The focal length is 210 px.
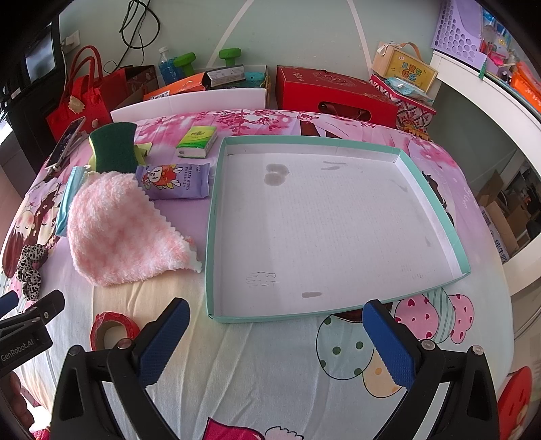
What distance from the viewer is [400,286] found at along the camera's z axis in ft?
0.60

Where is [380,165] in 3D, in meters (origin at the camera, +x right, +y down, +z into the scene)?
(0.171, -0.118, 0.288)

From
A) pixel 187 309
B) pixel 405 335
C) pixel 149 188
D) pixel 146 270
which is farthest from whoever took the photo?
pixel 149 188

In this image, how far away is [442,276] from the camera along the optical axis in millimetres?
190

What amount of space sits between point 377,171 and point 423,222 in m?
0.10

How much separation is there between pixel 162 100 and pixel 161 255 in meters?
0.41

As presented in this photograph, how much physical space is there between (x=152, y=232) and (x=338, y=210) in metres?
0.20

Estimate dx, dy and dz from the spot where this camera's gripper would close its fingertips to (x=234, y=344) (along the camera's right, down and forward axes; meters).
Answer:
(-0.033, 0.049, 0.023)

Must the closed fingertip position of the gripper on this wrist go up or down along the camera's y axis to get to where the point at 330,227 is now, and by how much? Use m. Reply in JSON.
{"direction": "up", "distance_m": 0.049}

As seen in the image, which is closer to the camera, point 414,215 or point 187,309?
point 187,309

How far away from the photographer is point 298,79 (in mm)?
406

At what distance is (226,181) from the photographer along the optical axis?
0.24 metres

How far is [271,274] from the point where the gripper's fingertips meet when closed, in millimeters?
57

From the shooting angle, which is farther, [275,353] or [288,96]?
[288,96]

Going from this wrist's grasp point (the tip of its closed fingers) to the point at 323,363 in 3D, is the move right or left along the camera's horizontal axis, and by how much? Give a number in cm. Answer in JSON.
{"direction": "right", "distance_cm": 4.0}

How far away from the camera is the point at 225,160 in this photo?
26.2cm

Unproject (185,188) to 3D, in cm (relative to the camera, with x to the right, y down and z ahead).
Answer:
(-10.4, -6.0, 22.4)

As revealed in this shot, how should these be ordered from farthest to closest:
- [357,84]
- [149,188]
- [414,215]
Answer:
[357,84], [414,215], [149,188]

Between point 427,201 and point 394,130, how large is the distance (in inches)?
9.67

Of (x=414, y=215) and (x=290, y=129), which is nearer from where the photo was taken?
(x=414, y=215)

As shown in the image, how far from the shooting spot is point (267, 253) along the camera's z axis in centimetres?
19.7

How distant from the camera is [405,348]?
2.38 inches

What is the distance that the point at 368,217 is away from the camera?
0.23 metres

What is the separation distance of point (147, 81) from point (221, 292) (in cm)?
73.8

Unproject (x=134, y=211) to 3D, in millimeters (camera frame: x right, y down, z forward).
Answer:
(-136, -27, 169)

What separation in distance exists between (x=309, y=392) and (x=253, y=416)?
5.0 centimetres

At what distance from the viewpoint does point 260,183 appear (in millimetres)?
245
